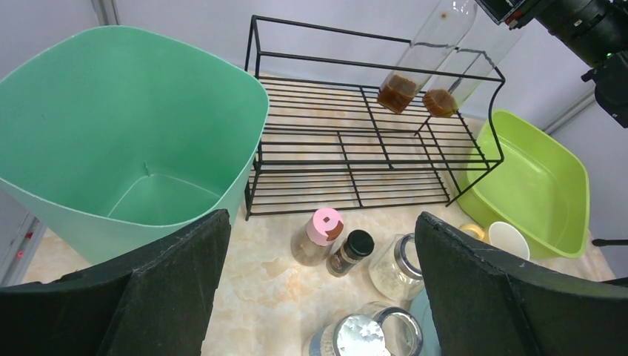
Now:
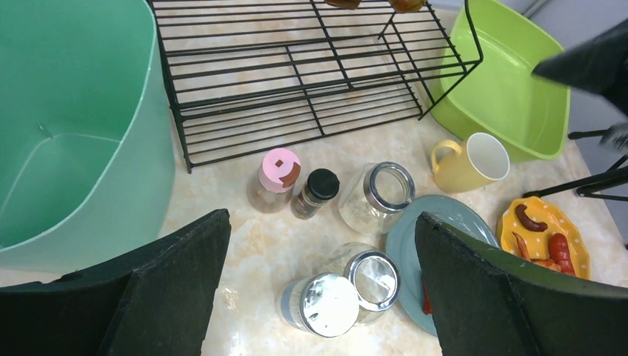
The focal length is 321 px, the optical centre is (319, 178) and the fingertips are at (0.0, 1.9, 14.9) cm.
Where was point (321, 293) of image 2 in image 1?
[353, 329]
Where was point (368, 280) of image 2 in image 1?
[393, 335]
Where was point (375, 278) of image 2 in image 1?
[399, 335]
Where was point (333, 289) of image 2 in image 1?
[365, 327]
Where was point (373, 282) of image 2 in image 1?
[397, 337]
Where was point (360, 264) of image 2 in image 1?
[386, 318]
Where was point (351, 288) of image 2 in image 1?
[380, 331]
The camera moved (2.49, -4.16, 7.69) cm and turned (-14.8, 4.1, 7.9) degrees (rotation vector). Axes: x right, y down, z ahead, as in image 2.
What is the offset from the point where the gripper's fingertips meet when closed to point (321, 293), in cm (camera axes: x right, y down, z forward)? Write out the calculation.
Match in image 1: (353, 329)
Lens distortion: small
Without the rotation = (353, 329) rotated by (14.8, -4.1, -7.9) degrees = (341, 233)
Parallax in y = 233 - 293 = -60 px
Pixels from centre = 233 - 178 = 55 px
Depth = (focal length · move down - pixels from centre · move ahead) / parallax = (321 · (-4.16) - 55 · 7.69) / (-60) = (-1335.36 - 422.95) / (-60) = -1758.31 / (-60) = 29.3 cm
Right of the camera = (x - centre x) · depth / focal length = (321 - 319) · 29.3 / 321 = 0.2 cm
Down from the camera = (y - centre y) · depth / focal length = (293 - 178) · 29.3 / 321 = 10.5 cm
Offset = (right, down, depth) - fingertips = (0.2, 10.5, 29.3) - (0.0, 1.9, 14.9) = (0.2, 8.6, 14.4) cm
If I closed now, would that point be between the fingertips? no
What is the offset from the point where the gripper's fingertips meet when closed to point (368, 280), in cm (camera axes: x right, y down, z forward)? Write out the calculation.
Match in image 1: (393, 335)
Lens distortion: small
Without the rotation = (393, 335) rotated by (14.8, -4.1, -7.9) degrees = (378, 232)
Parallax in y = 232 - 280 = -48 px
Pixels from centre = 232 - 178 = 54 px
Depth = (focal length · move down - pixels from centre · move ahead) / parallax = (321 · (-4.16) - 54 · 7.69) / (-48) = (-1335.36 - 415.26) / (-48) = -1750.62 / (-48) = 36.5 cm
Right of the camera ≈ 5.7 cm
Down from the camera ≈ 11.7 cm
Offset = (right, down, depth) - fingertips = (5.7, 11.7, 36.5) - (0.0, 1.9, 14.9) = (5.7, 9.8, 21.6) cm
If I closed now, would that point be between the fingertips? no
